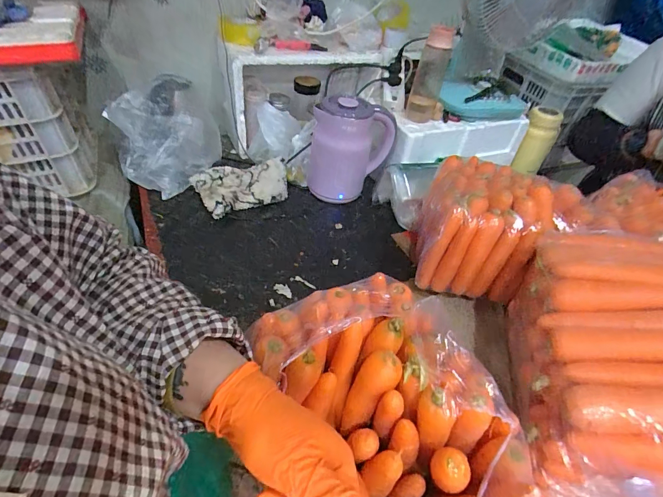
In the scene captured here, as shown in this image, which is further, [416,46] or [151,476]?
[416,46]

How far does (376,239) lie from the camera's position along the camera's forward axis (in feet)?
2.852

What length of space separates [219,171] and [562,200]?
759mm

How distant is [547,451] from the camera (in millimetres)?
405

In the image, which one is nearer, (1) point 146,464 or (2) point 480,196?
(1) point 146,464

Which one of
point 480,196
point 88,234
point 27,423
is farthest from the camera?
point 480,196

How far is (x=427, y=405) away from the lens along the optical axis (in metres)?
0.353

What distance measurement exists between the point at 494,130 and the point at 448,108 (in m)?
0.158

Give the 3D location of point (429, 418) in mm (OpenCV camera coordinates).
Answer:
(97, 169, 356)

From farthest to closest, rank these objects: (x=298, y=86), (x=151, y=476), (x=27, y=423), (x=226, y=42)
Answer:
(x=298, y=86) > (x=226, y=42) > (x=151, y=476) > (x=27, y=423)

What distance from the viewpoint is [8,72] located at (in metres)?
0.615

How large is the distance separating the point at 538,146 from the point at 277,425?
118.4 centimetres

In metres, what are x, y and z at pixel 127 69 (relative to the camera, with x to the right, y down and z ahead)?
(-0.526, -0.462, 0.921)

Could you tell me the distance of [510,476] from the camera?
33.1 cm

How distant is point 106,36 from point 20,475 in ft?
3.430

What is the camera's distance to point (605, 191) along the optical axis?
2.624 ft

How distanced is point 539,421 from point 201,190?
813mm

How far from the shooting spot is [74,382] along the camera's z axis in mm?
179

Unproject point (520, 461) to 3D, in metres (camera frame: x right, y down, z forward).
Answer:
(0.176, 0.198, 0.333)

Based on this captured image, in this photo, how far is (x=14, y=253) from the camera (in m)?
0.201

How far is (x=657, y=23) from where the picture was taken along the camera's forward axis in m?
1.464

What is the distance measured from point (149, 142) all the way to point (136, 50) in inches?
12.57
